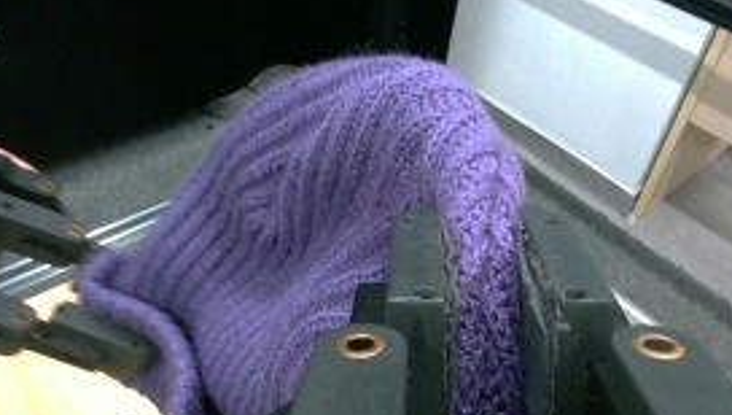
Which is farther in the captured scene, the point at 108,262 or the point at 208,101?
the point at 208,101

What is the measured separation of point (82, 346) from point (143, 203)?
4.511 ft

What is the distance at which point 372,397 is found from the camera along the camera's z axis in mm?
60

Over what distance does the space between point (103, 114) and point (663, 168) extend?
141.3 cm

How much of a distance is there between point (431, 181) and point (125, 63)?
153.1cm

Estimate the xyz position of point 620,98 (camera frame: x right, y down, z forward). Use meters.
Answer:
(0.641, -0.275, 1.416)

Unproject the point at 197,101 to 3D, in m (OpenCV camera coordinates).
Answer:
(-0.462, -0.296, 1.690)

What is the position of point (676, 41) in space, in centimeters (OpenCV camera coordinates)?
(69.3, -37.0, 123.9)

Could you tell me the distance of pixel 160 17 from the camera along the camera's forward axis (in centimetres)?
146.9

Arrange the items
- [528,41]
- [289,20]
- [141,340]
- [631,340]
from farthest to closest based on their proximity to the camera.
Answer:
1. [289,20]
2. [528,41]
3. [141,340]
4. [631,340]

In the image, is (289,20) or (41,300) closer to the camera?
(41,300)

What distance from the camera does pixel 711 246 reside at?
143.8 cm

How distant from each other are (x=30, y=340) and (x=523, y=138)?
1.638m

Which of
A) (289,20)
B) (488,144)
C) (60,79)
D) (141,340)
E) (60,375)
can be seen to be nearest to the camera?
(488,144)

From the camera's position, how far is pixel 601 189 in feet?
5.097

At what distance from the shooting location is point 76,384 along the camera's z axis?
0.490m

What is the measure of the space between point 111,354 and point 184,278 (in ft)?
0.154

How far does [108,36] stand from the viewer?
141.7 centimetres

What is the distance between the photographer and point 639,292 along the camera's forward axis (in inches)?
52.35

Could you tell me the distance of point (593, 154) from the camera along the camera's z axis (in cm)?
155.1

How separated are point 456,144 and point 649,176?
1498mm

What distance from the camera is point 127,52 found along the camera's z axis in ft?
4.834

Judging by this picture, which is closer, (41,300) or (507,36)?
(41,300)
